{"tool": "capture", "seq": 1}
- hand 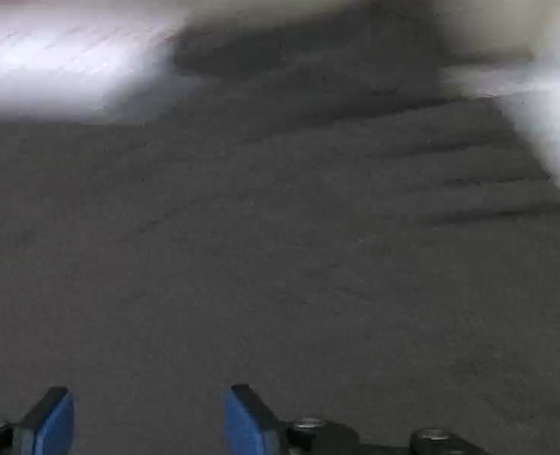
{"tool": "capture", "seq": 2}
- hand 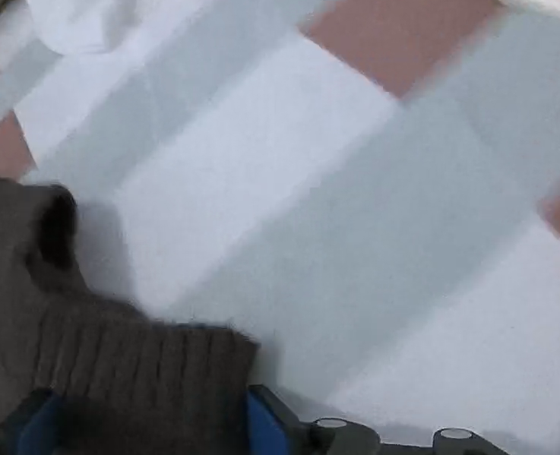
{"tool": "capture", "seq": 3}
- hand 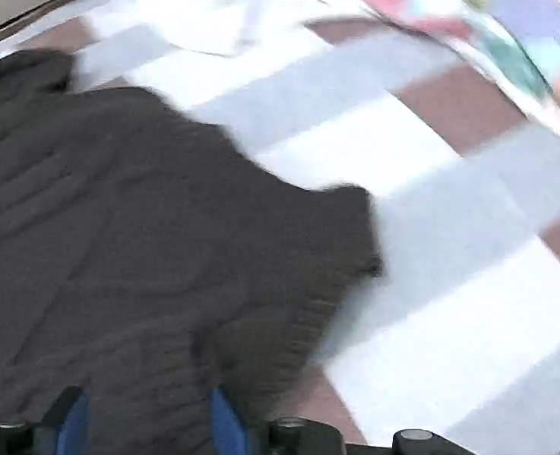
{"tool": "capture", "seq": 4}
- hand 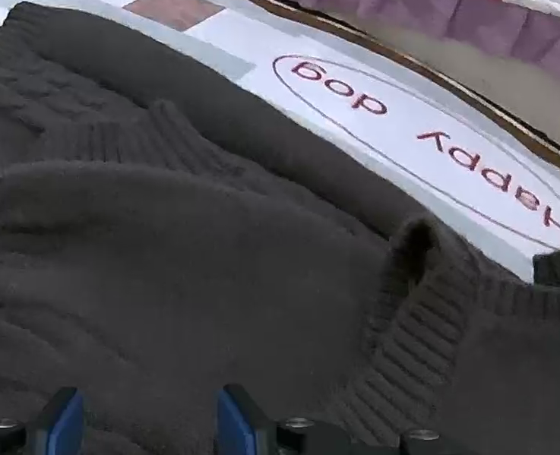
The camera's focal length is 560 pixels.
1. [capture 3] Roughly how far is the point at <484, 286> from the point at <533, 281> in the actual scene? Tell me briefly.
Around 0.024m.
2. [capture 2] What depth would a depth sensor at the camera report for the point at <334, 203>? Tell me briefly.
Estimated at 0.193m.
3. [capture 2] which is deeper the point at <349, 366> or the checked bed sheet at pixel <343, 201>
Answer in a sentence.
That would be the checked bed sheet at pixel <343, 201>.
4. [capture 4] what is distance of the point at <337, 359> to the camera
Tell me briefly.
About 0.238m.
